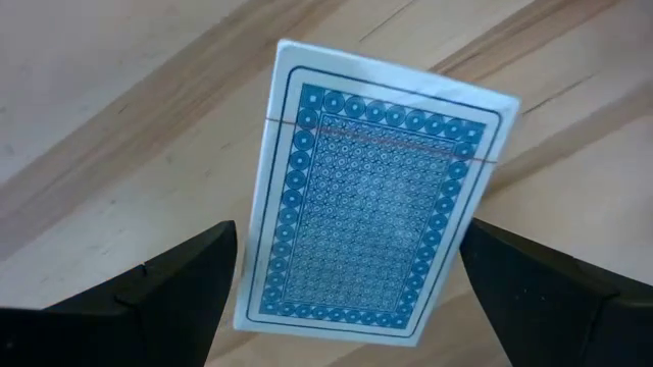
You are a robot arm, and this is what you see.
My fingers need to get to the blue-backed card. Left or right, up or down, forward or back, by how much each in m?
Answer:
right 0.003, up 0.019 and back 0.008
